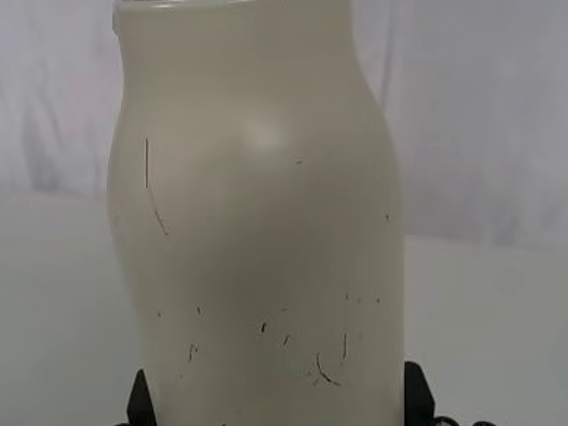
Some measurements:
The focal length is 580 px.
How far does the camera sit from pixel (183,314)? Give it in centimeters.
Estimated at 12.7 centimeters.
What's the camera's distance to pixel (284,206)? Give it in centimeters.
About 11.4 centimeters from the camera.
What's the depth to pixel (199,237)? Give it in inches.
Approximately 4.6 inches.
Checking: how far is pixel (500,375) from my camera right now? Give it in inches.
It's roughly 13.5 inches from the lens.
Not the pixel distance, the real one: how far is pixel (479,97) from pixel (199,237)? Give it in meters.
About 0.432 meters.
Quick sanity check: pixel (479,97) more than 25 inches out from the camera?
no
